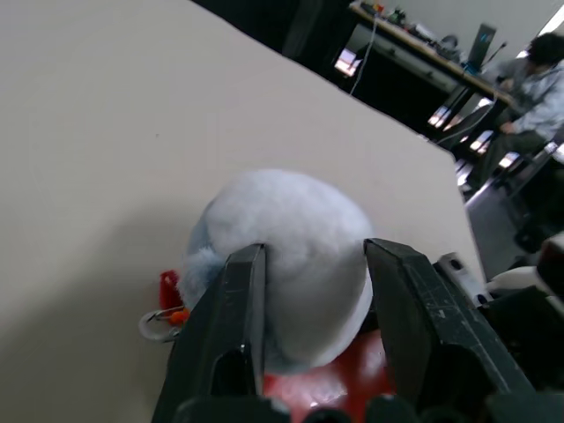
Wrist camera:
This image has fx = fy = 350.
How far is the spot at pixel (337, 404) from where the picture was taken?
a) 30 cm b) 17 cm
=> b)
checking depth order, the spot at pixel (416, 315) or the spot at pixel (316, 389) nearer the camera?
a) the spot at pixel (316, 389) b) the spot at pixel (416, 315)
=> b)
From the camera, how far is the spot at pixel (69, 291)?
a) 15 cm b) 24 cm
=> a)
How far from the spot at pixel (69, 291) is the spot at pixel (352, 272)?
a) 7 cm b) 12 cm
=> b)
